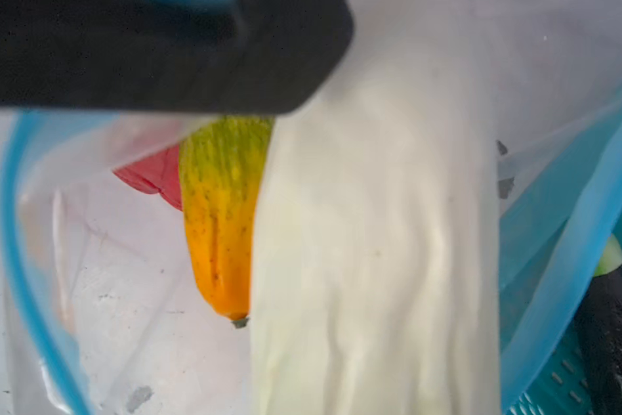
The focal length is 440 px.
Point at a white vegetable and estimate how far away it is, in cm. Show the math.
Pixel: (374, 290)
Edge pixels: (250, 321), (497, 316)
Size in pixels = √((497 − 250)² + (321 − 316)²) = 247 px
Real size ≈ 3.8 cm
Depth = focal length × real size ÷ size in pixels = 440 × 3.8 ÷ 247 = 6.8 cm
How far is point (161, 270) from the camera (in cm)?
25.5
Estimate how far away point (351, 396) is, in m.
0.062
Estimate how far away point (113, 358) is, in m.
0.255
